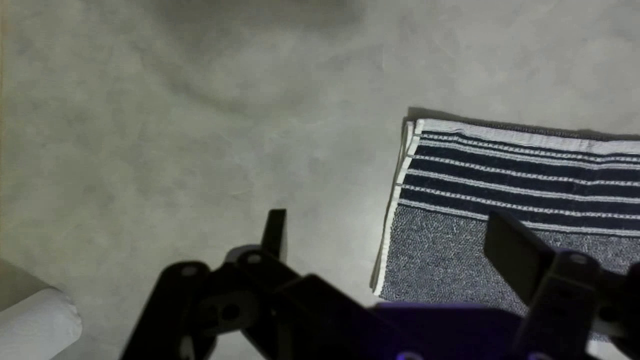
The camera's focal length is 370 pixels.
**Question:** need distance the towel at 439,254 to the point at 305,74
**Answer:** 28.2 centimetres.

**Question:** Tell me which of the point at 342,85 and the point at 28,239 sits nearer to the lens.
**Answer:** The point at 342,85.

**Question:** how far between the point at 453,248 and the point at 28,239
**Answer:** 60.6 centimetres.

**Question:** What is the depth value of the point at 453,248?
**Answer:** 45.8 centimetres.

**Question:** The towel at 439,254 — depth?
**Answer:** 46.2 centimetres.

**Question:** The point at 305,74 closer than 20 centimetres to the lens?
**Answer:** No.

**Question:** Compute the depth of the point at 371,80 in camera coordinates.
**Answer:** 45.1 centimetres.

